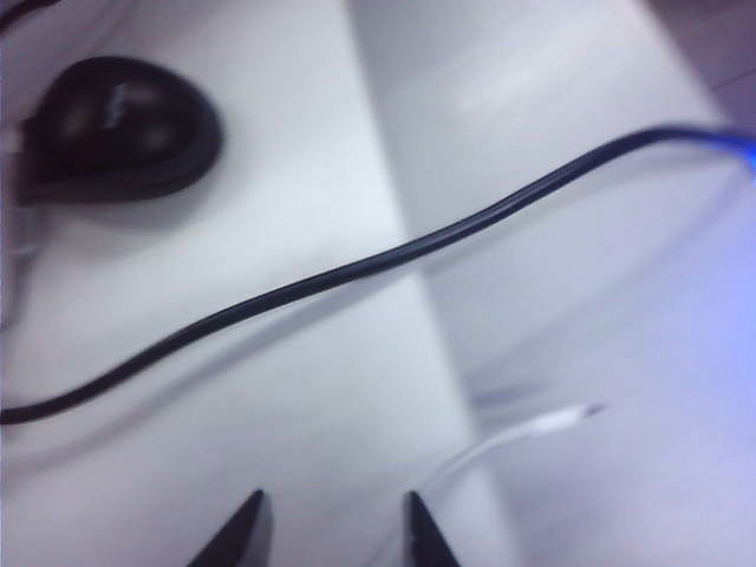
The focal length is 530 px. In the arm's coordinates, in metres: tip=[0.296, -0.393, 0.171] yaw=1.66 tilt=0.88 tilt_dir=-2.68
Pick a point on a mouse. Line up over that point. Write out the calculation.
Mouse: pixel (119, 130)
Spot straight below the gripper: (466, 478)
Error right in the picture ≈ -0.128 m
Error up in the picture ≈ 0.128 m
Picture right, in the arm's axes = (cos(yaw), sin(yaw)) = (cos(1.66), sin(1.66)) = (-0.089, 0.996)
Picture up, in the arm's axes = (-sin(yaw), cos(yaw)) = (-0.996, -0.089)
Move = error right × picture right + error up × picture up = -0.128 × (-0.089, 0.996) + 0.128 × (-0.996, -0.089) = (-0.116, -0.139) m
Goal = tip + move = (0.296, -0.393) + (-0.116, -0.139) = (0.180, -0.532) m
Distance to move = √((-0.116)² + (-0.139)²) = 0.181 m
Lined up already (within 0.02 m)? 0.181 ≥ 0.02, so no
